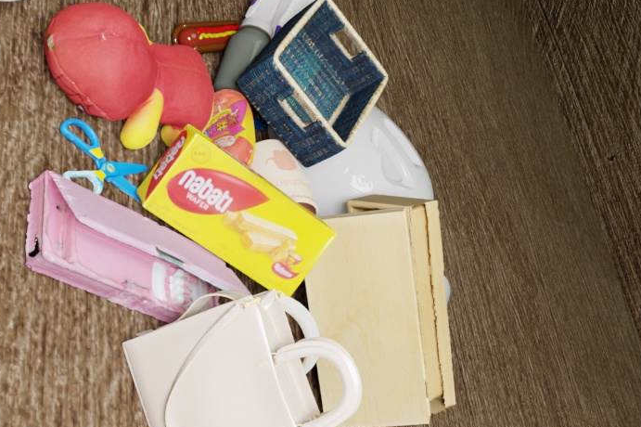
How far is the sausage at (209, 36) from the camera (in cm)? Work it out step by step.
Endpoints: (172, 32), (238, 29)
True size ≈ 8.7 cm
Apparent size = √((238 − 172)² + (32 − 29)²) = 66 px
Focal length ≈ 850 px
Depth = focal length × true size ÷ apparent size = 850 × 8.7 ÷ 66 = 112.0 cm
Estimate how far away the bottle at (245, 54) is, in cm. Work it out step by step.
Endpoints: (257, 27), (216, 90)
True size ≈ 9.7 cm
Apparent size = √((257 − 216)² + (90 − 27)²) = 75 px
Depth = focal length × true size ÷ apparent size = 850 × 9.7 ÷ 75 = 109.9 cm
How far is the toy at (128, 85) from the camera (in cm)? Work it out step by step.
Endpoints: (44, 34), (206, 124)
True size ≈ 19.2 cm
Apparent size = √((206 − 44)² + (124 − 34)²) = 185 px
Depth = focal length × true size ÷ apparent size = 850 × 19.2 ÷ 185 = 88.2 cm
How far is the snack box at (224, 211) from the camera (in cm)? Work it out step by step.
Endpoints: (157, 161), (310, 272)
True size ≈ 19.6 cm
Apparent size = √((310 − 157)² + (272 − 161)²) = 189 px
Depth = focal length × true size ÷ apparent size = 850 × 19.6 ÷ 189 = 88.1 cm
